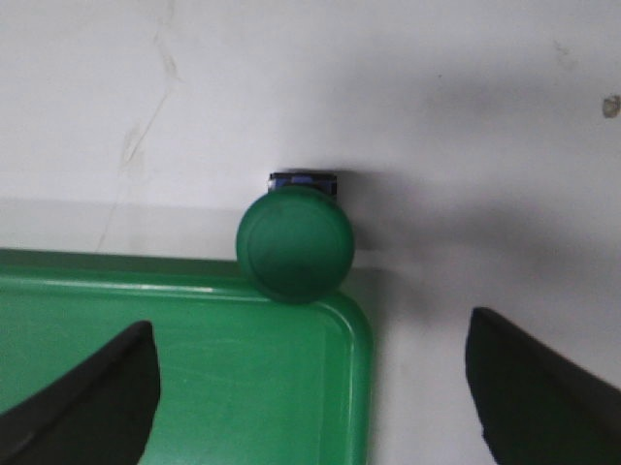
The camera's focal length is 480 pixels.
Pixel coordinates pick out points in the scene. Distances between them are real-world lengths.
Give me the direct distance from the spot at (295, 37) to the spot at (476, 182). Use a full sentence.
Measured in 3D, the distance from the spot at (295, 37) to the spot at (476, 182) is 0.108 m.
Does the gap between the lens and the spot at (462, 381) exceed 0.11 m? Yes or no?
yes
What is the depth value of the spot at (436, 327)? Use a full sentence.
From the lens, the spot at (436, 327) is about 0.238 m away.
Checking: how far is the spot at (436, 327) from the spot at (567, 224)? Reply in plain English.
Straight-line distance, the spot at (436, 327) to the spot at (567, 224): 0.079 m.
